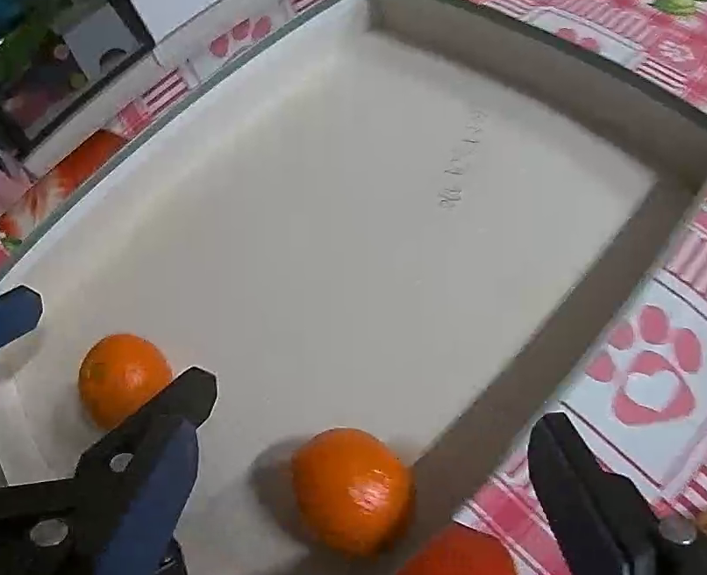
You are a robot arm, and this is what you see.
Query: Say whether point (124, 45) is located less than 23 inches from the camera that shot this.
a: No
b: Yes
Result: a
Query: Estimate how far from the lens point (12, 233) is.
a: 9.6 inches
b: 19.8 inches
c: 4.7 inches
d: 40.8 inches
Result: a
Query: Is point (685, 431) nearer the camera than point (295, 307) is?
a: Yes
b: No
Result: a
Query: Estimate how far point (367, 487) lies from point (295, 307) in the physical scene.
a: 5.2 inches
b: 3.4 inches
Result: b
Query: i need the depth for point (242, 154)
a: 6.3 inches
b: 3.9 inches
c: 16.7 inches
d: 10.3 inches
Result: d
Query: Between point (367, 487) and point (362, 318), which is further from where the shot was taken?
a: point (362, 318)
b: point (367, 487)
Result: a
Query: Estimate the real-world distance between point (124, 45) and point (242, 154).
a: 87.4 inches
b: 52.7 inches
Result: b
